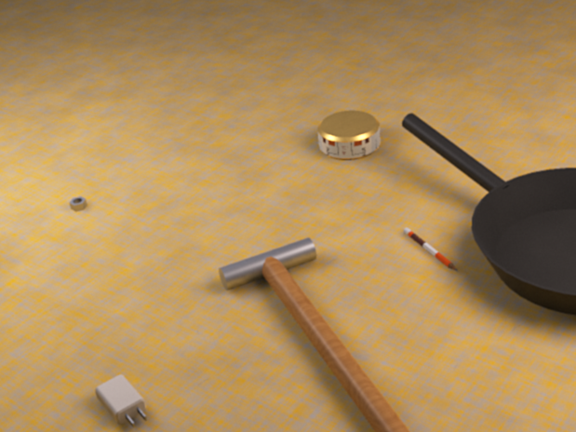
Question: Looking at this photo, is the can at (349, 135) farther from the camera than the plug at (121, 399)?
Answer: yes

Question: Let me check the distance from the can at (349, 135) to the pan at (569, 233). Answer in centimetres. No need to be exact.
Answer: about 32 cm

Question: Where along the depth axis is the spot at pixel (125, 128), counting from the camera (centimetres)? No need to be exact.
Answer: about 136 cm

Question: Depth to the spot at pixel (197, 206), please. Answer in centimetres. No need to be exact.
Answer: about 116 cm

Question: How far off is the pencil at (429, 249) from whoever took this picture (centimetres)? No need to be exact.
Answer: about 102 cm

Question: How much farther from the viewer is the spot at pixel (66, 2) than the pan at (569, 233) (centimetres)? No need to be exact.
Answer: about 84 cm

